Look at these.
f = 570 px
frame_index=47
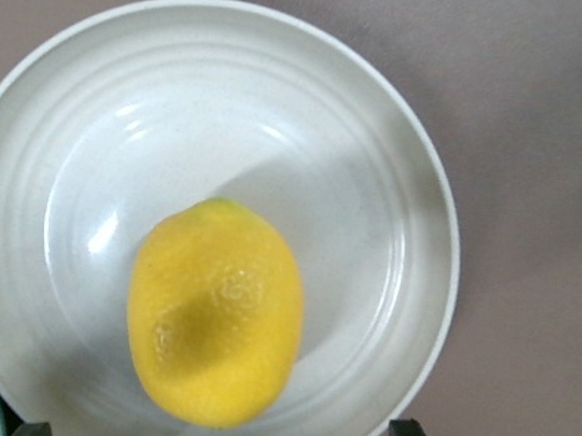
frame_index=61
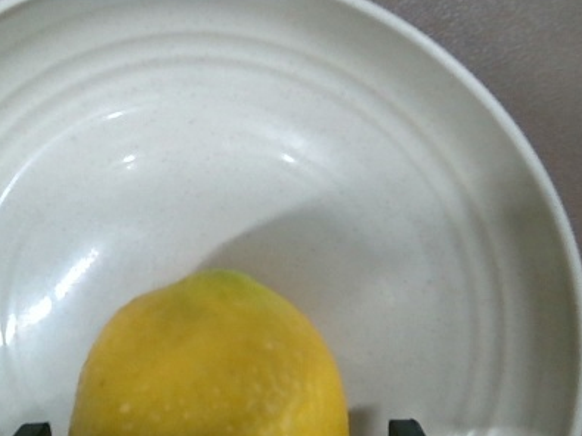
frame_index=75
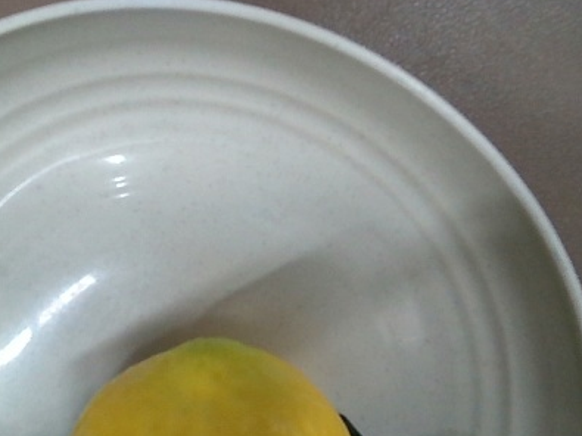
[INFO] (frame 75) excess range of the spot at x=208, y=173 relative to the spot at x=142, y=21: 2.0 cm
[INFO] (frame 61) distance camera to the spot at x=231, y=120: 14.7 cm
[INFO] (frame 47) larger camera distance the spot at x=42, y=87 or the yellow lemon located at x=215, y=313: the spot at x=42, y=87
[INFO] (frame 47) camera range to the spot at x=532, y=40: 21.9 cm
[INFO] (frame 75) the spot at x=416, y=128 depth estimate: 12.0 cm
